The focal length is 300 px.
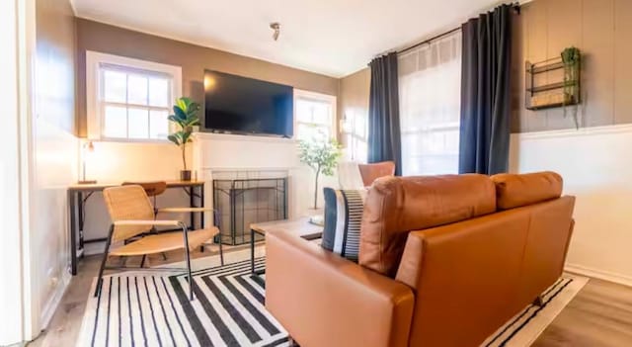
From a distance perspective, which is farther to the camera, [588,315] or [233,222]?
[233,222]

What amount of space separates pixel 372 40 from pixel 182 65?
7.86ft

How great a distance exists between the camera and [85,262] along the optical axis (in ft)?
9.62

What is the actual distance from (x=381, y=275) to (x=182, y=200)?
3.27 m

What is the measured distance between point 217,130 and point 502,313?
343 cm

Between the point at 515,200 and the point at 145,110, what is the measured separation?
12.3 ft

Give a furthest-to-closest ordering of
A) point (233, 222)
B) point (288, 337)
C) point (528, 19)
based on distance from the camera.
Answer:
point (233, 222) > point (528, 19) > point (288, 337)

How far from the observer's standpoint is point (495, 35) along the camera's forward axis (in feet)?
9.89

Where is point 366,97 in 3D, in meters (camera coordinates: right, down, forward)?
(0.80, -1.19, 4.75)

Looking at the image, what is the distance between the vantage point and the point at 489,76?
9.99ft

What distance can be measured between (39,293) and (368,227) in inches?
75.0

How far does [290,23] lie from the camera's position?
11.0ft

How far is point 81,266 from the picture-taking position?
9.21ft

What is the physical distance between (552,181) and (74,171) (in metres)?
4.01

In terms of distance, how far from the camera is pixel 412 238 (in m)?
0.96

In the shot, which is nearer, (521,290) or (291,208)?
(521,290)

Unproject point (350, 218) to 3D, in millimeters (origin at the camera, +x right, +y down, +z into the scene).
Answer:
(139, 186, 1239)

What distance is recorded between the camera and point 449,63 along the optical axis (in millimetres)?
3527

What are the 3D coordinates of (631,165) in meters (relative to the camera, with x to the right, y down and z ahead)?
(2.40, -0.06, 2.30)

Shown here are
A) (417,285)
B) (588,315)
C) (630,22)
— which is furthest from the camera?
(630,22)

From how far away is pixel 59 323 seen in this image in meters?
1.78

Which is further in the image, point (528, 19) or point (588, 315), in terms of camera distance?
point (528, 19)

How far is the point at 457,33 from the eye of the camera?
3.44m
